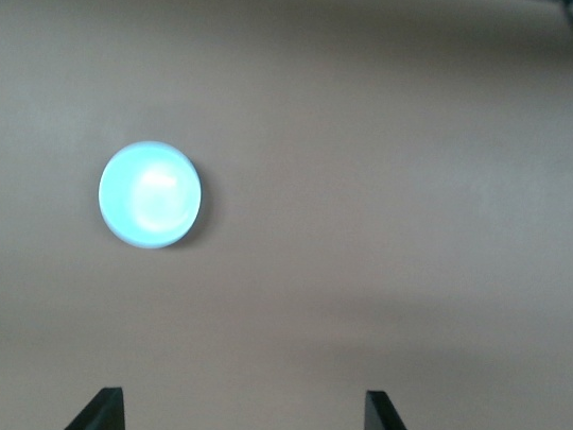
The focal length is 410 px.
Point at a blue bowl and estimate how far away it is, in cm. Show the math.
Position in the image: (150, 193)
Endpoints: (150, 141), (150, 247)
Size in the image = 247 - 141 = 106 px
Actual size ≈ 13.1 cm
Depth = focal length × actual size / size in the image = 410 × 13.1 / 106 = 50.7 cm
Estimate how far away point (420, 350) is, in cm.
56.4
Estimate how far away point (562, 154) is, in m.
0.540
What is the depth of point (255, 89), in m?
0.519
